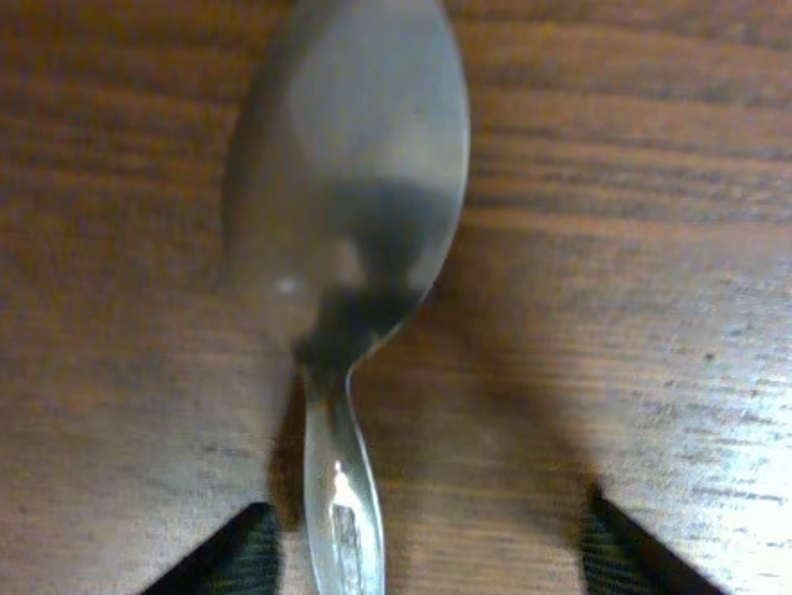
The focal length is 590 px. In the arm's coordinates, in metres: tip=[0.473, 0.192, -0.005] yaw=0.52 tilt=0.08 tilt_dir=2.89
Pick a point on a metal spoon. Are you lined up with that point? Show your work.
Metal spoon: pixel (347, 164)
Going straight down, the gripper lands at: (430, 523)
Offset right in the picture: about -0.010 m
Offset up in the picture: about 0.059 m
Picture right, in the arm's axes = (cos(yaw), sin(yaw)) = (cos(0.52), sin(0.52)) = (0.868, 0.497)
Picture up, in the arm's axes = (-sin(yaw), cos(yaw)) = (-0.497, 0.868)
Move = offset right * picture right + offset up * picture up = -0.010 * (0.868, 0.497) + 0.059 * (-0.497, 0.868) = (-0.038, 0.046) m
Goal = tip + move = (0.473, 0.192) + (-0.038, 0.046) = (0.435, 0.238) m
Distance to move = sqrt((-0.038)^2 + 0.046^2) = 0.060 m
Lined up (within 0.02 m)? 0.060 >= 0.02, so no
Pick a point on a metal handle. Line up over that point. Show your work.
Metal handle: pixel (343, 509)
Going straight down, the gripper lands at: (430, 523)
Offset right in the picture: about -0.012 m
Offset up in the picture: about 0.009 m
Picture right, in the arm's axes = (cos(yaw), sin(yaw)) = (cos(0.52), sin(0.52)) = (0.868, 0.497)
Picture up, in the arm's axes = (-sin(yaw), cos(yaw)) = (-0.497, 0.868)
Move = offset right * picture right + offset up * picture up = -0.012 * (0.868, 0.497) + 0.009 * (-0.497, 0.868) = (-0.015, 0.002) m
Goal = tip + move = (0.473, 0.192) + (-0.015, 0.002) = (0.458, 0.194) m
Distance to move = sqrt((-0.015)^2 + 0.002^2) = 0.015 m
Lined up to begin with (within 0.02 m)? 0.015 < 0.02, so yes
